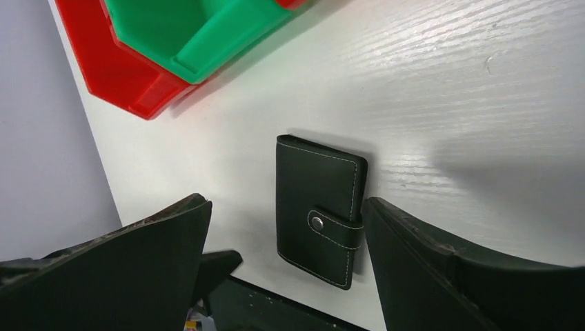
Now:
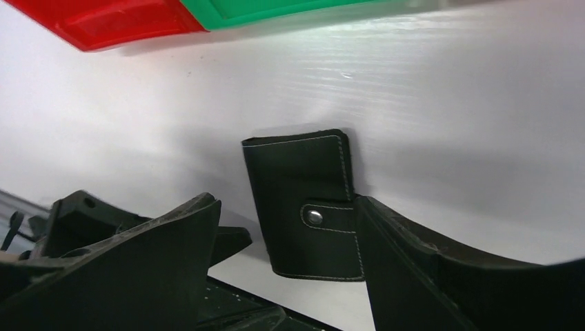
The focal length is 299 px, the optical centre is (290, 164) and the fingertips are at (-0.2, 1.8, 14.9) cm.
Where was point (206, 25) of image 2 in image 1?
[190, 81]
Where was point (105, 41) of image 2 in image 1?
[153, 109]
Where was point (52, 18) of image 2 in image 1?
[126, 103]
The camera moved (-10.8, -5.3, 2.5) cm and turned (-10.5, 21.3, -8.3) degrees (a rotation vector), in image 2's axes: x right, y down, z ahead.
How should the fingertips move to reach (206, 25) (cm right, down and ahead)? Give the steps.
In image 1: (190, 81)
Lens distortion: small
Without the rotation = (190, 81) rotated by (10.5, -21.3, 8.3) degrees = (48, -40)
Shift in x = 48 - 206 = -158 px
Pixels from centre = 48 - 290 = -242 px
Depth = (focal length · move right - pixels from centre · move ahead) / shift = (299 · (-10.8) - (-242) · 2.5) / (-158) = (-3229.2 - (-605)) / (-158) = -2624.2 / (-158) = 16.6 cm
Right of the camera = (x - centre x) · depth / focal length = (206 - 290) · 16.6 / 299 = -4.7 cm
Down from the camera = (y - centre y) · depth / focal length = (25 - 164) · 16.6 / 299 = -7.7 cm
Offset = (right, down, depth) - fingertips = (-4.7, -7.7, 16.6) - (-0.2, 1.8, 14.9) = (-4.5, -9.5, 1.7) cm
If I closed now, would that point be between the fingertips? no
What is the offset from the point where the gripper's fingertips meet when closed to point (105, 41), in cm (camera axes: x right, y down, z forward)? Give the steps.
In image 1: (153, 109)
Lens distortion: small
Without the rotation = (153, 109) rotated by (10.5, -21.3, 8.3) degrees = (-18, -16)
Shift in x = -18 - 105 = -123 px
Pixels from centre = -18 - 290 = -308 px
Depth = (focal length · move right - pixels from centre · move ahead) / shift = (299 · (-10.8) - (-308) · 2.5) / (-123) = (-3229.2 - (-770)) / (-123) = -2459.2 / (-123) = 20.0 cm
Right of the camera ≈ -12.5 cm
Down from the camera ≈ -8.4 cm
Offset = (right, down, depth) - fingertips = (-12.5, -8.4, 20.0) - (-0.2, 1.8, 14.9) = (-12.3, -10.2, 5.1) cm
If I closed now, would that point be between the fingertips? no
